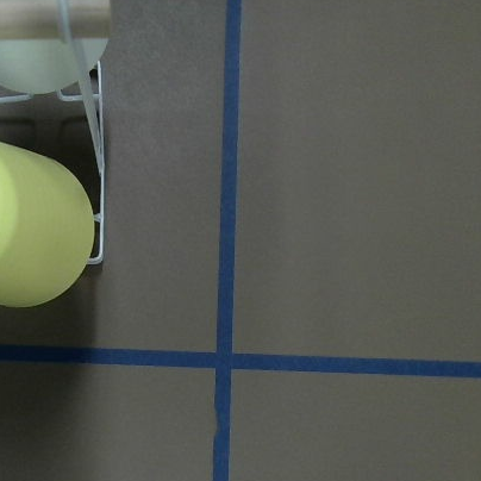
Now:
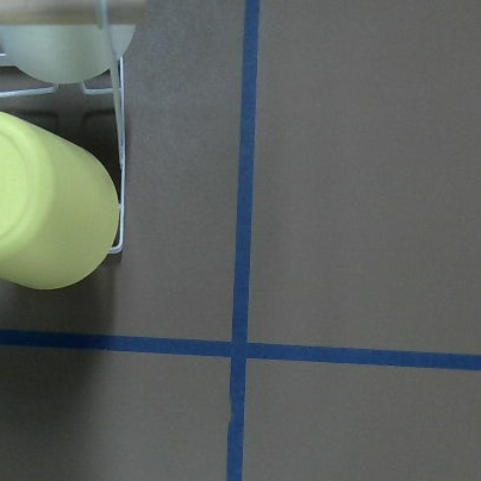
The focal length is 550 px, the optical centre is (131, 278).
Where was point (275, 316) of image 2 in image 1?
[260, 325]
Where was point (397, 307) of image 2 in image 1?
[384, 315]
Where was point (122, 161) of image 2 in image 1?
[100, 169]
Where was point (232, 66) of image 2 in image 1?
[213, 69]
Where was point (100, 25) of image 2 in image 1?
[64, 40]
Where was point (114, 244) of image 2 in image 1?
[93, 256]
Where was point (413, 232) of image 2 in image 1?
[400, 237]
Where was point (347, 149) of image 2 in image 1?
[331, 153]
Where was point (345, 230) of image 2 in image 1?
[331, 236]
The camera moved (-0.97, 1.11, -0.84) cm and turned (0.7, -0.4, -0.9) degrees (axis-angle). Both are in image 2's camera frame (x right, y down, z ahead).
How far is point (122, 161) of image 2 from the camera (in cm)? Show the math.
Same point in image 1: (100, 169)
Lens distortion: small
With the camera's turn undone = (100, 169) rotated by (-0.7, 0.4, 0.9) degrees = (106, 176)
Shift in x = 106 - 122 = -16 px
Pixels from centre = 106 - 131 = -25 px
Depth = (focal length · move right - pixels from centre · move ahead) / shift = (550 · (-0.97) - (-25) · (-0.84)) / (-16) = (-533.5 - 21) / (-16) = -554.5 / (-16) = 34.7 cm
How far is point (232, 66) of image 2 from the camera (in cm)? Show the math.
Same point in image 1: (213, 69)
Lens distortion: small
With the camera's turn undone = (213, 69) rotated by (-0.7, 0.4, 0.9) degrees = (220, 78)
Shift in x = 220 - 232 = -12 px
Pixels from centre = 220 - 131 = 89 px
Depth = (focal length · move right - pixels from centre · move ahead) / shift = (550 · (-0.97) - 89 · (-0.84)) / (-12) = (-533.5 - (-74.76)) / (-12) = -458.74 / (-12) = 38.2 cm
